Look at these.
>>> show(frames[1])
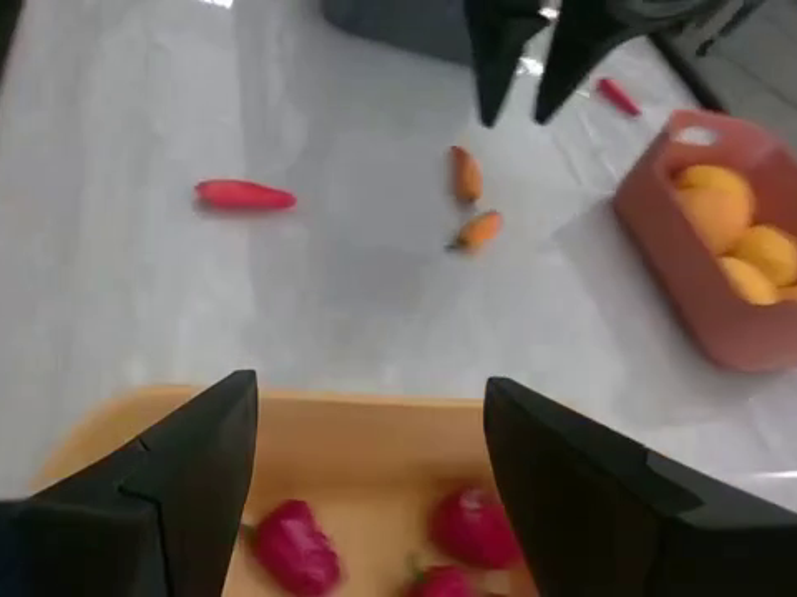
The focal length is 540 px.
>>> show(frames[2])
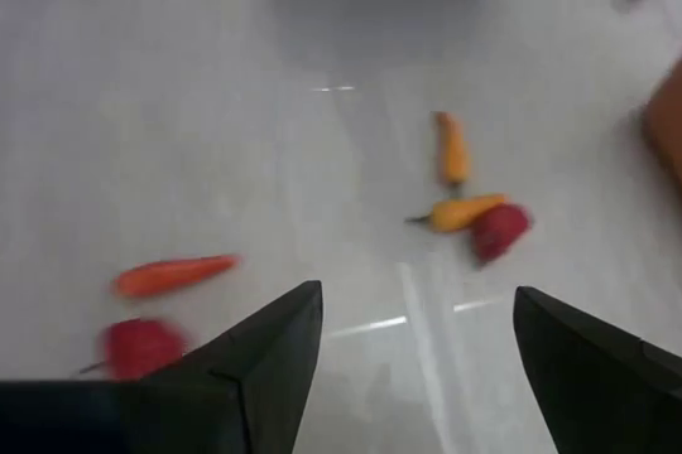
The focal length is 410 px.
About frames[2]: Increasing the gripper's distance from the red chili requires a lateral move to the right.
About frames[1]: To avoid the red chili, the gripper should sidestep right.
